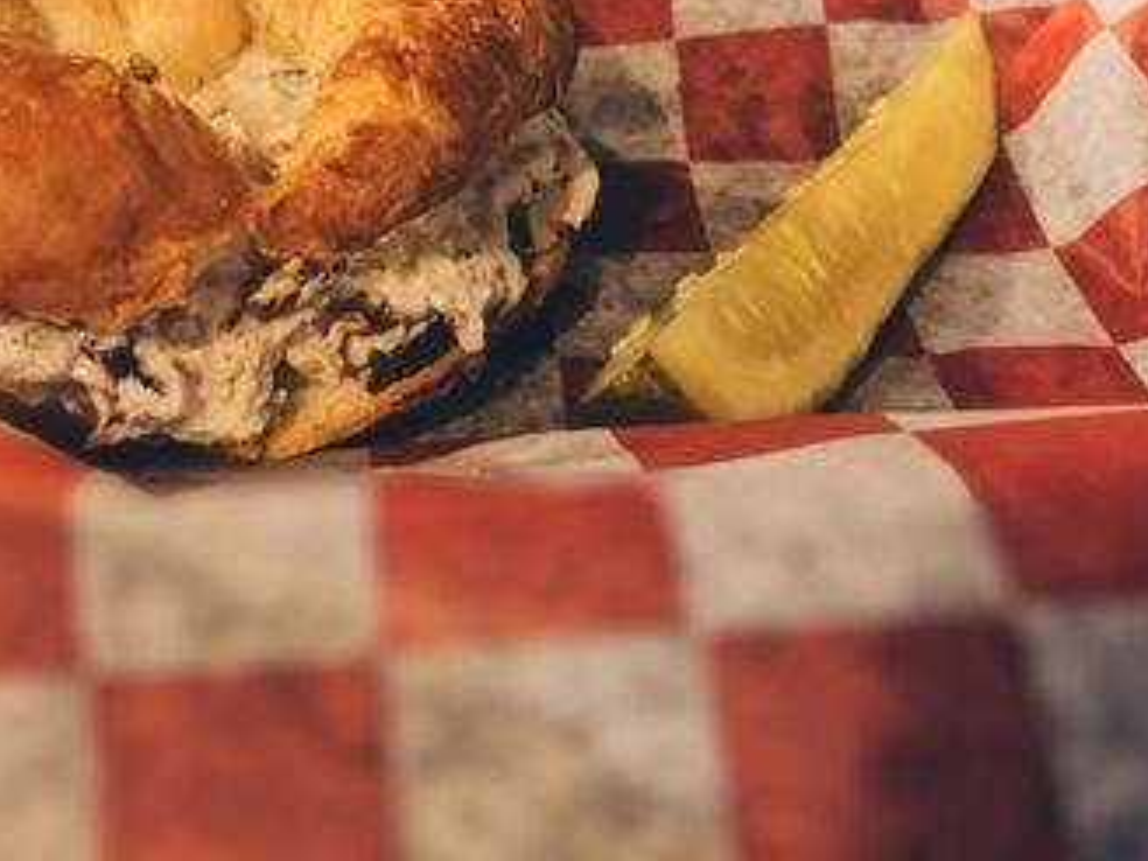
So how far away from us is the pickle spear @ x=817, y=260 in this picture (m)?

0.37 m.

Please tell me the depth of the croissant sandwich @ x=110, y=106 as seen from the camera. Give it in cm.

33 cm.

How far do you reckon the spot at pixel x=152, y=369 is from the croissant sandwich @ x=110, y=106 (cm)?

4 cm.

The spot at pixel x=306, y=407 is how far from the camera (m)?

0.35 m.

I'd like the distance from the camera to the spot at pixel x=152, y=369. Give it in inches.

13 in.

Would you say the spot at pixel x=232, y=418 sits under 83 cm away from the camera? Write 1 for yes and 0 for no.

1

